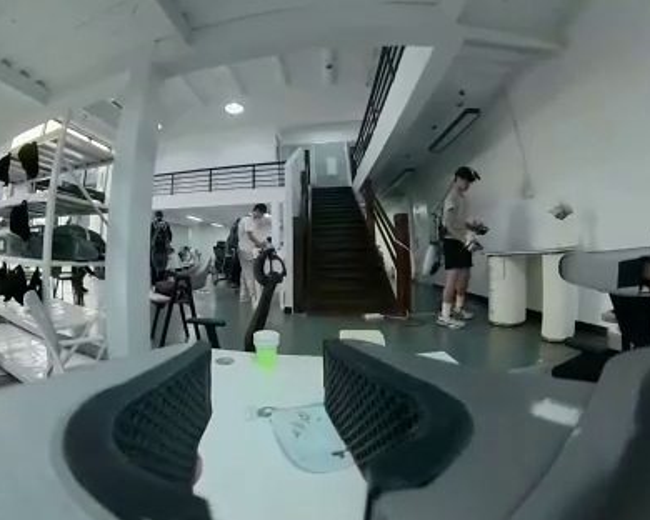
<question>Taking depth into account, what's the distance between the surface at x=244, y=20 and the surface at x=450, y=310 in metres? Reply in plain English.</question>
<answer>Measured in 3D, the distance from the surface at x=244, y=20 to the surface at x=450, y=310 is 3.52 m.</answer>
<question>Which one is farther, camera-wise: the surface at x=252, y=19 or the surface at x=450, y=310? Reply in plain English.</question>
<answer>Of the surface at x=252, y=19 and the surface at x=450, y=310, the more distant from the viewpoint is the surface at x=450, y=310.</answer>
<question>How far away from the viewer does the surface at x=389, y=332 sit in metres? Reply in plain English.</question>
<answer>In this image, the depth of the surface at x=389, y=332 is roughly 2.71 m.</answer>
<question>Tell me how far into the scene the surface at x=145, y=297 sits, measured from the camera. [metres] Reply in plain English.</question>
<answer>The range from the camera to the surface at x=145, y=297 is 1.53 m.</answer>
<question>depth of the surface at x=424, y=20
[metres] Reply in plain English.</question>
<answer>From the viewpoint of this photo, the surface at x=424, y=20 is 1.35 m away.</answer>
